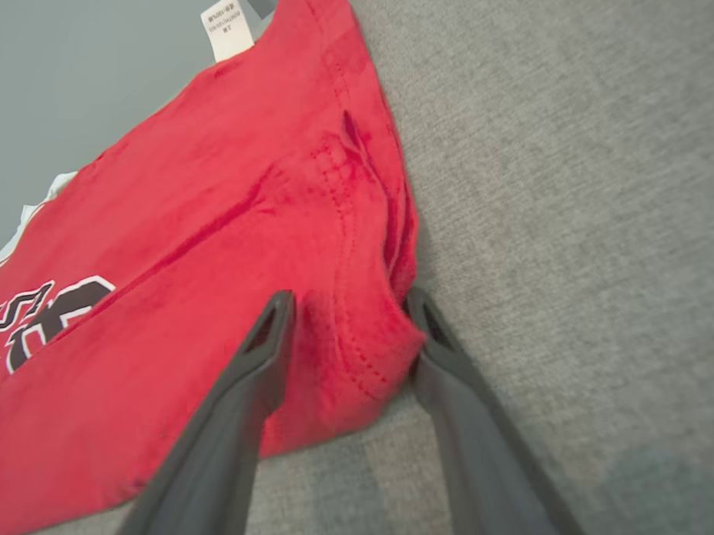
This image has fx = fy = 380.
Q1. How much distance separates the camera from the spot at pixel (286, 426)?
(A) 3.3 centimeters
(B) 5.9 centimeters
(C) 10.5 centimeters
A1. (C)

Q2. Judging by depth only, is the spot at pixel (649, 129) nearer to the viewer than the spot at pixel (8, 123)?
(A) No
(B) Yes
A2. (B)

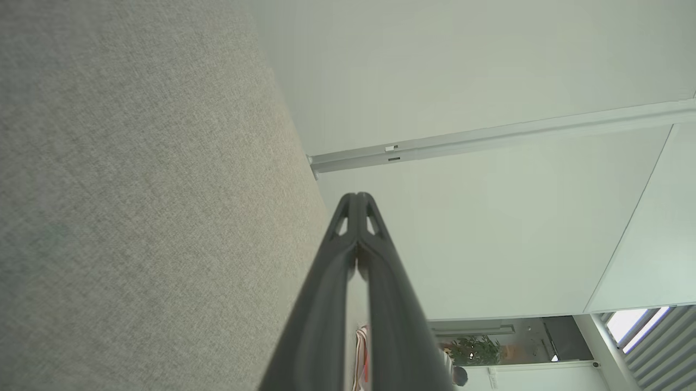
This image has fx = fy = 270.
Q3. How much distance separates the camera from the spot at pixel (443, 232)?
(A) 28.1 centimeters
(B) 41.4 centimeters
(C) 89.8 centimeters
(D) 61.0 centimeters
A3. (C)

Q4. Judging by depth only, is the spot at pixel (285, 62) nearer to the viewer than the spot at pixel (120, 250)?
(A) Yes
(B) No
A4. (B)

